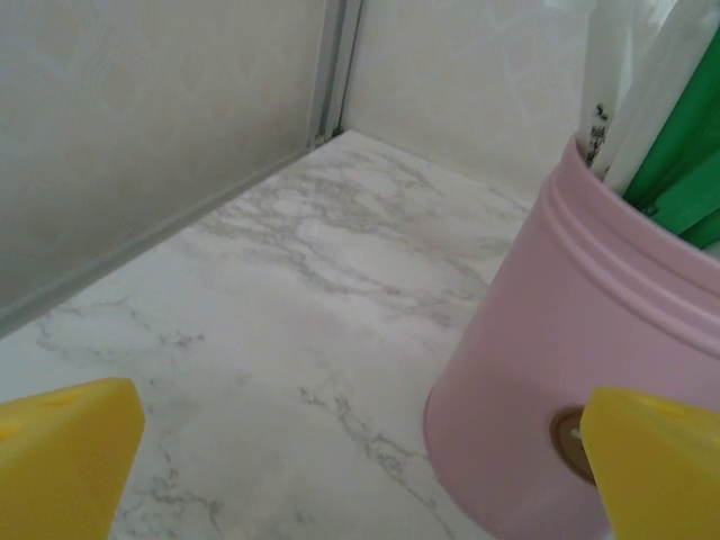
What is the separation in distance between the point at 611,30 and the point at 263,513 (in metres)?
0.210

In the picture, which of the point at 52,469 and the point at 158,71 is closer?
the point at 52,469

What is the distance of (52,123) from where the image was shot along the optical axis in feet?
0.832

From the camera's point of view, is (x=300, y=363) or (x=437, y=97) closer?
(x=300, y=363)

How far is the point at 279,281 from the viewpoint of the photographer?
294mm

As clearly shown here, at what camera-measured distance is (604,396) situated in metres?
0.087

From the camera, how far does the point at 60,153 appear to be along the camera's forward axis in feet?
0.874

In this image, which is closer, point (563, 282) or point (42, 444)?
point (42, 444)

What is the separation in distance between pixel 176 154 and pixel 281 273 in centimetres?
14.6

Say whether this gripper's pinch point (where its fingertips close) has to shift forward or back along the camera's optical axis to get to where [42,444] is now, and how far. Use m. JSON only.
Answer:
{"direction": "back", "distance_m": 0.028}

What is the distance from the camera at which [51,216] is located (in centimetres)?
27.9

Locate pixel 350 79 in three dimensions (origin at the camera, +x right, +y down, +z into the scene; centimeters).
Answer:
(-0.9, -22.3, 51.9)

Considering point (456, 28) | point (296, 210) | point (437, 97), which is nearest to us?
point (296, 210)

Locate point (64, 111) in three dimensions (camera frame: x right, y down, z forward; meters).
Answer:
(-0.173, -0.092, 0.257)

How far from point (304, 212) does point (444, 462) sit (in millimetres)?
225

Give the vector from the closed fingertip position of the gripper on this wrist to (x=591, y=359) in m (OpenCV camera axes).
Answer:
(0.069, -0.002, 0.036)

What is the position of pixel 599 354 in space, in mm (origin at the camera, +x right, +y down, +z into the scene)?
(71, 26, 130)

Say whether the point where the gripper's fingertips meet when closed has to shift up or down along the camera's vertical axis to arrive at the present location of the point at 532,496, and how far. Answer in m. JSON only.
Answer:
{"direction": "down", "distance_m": 0.060}

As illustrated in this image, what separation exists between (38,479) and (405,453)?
0.178 m

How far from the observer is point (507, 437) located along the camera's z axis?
16.7 cm

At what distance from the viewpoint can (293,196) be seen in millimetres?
377

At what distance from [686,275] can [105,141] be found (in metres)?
0.322

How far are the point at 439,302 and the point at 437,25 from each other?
30.6cm

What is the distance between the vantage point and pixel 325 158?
0.444m

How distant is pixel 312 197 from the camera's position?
1.257ft

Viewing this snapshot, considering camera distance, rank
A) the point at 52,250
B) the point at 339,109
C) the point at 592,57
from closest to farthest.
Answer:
the point at 592,57
the point at 52,250
the point at 339,109

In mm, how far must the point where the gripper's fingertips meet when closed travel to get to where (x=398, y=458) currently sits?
138
